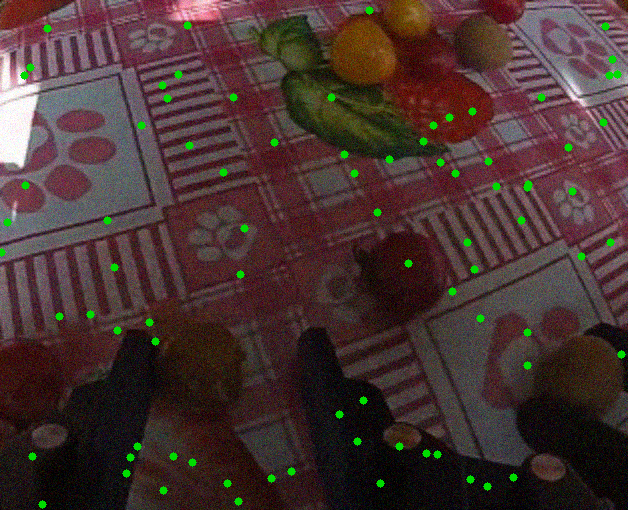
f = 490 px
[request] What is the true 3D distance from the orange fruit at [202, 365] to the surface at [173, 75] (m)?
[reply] I get 0.112 meters.
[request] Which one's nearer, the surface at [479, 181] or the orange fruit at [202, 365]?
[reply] The orange fruit at [202, 365] sits closer.
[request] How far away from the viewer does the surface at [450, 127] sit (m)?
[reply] I'd estimate 0.175 meters.
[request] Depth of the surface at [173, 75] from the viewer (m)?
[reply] It's about 0.167 meters away.
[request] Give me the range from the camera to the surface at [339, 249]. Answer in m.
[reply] Maybe 0.146 meters.
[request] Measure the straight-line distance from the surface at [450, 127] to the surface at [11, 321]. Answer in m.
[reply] Roughly 0.162 meters in a straight line.
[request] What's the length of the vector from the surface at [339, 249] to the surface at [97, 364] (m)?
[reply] Roughly 0.076 meters in a straight line.
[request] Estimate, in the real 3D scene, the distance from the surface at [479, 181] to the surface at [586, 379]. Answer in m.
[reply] I'd say 0.078 meters.
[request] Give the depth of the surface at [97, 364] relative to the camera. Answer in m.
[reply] That's 0.120 meters.
